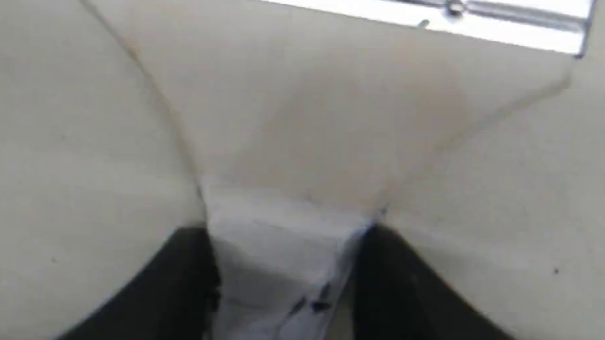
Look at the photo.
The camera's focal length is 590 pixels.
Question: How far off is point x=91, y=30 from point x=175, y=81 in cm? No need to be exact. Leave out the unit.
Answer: 2

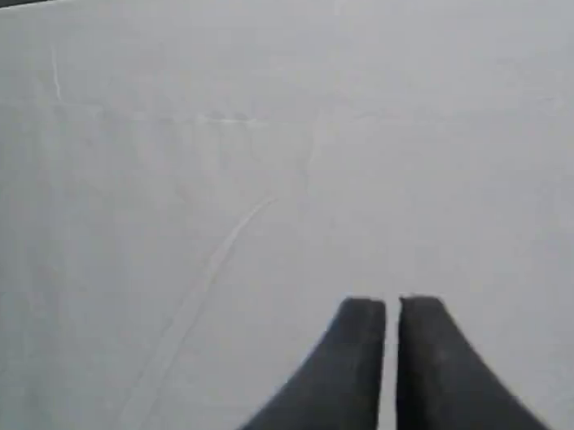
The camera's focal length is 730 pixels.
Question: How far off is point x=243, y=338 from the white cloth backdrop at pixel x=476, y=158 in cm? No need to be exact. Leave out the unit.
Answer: 19

